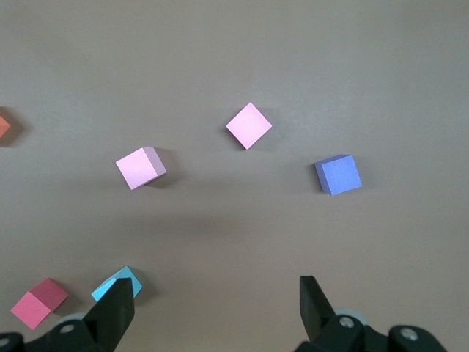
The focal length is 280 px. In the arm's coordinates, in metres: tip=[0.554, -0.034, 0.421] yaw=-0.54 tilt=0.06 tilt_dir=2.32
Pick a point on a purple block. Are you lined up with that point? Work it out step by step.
Purple block: pixel (338, 174)
Spot straight below the gripper: (241, 186)
Error right in the picture ≈ 0.179 m
Error up in the picture ≈ 0.029 m
Picture right, in the arm's axes = (cos(yaw), sin(yaw)) = (cos(-0.54), sin(-0.54)) = (0.858, -0.514)
Picture up, in the arm's axes = (-sin(yaw), cos(yaw)) = (0.514, 0.858)
Move = error right × picture right + error up × picture up = 0.179 × (0.858, -0.514) + 0.029 × (0.514, 0.858) = (0.168, -0.067) m
Target = tip + move = (0.554, -0.034) + (0.168, -0.067) = (0.722, -0.101) m
Length of the move = √(0.168² + (-0.067)²) = 0.181 m
Lined up (within 0.02 m)? 0.181 ≥ 0.02, so no
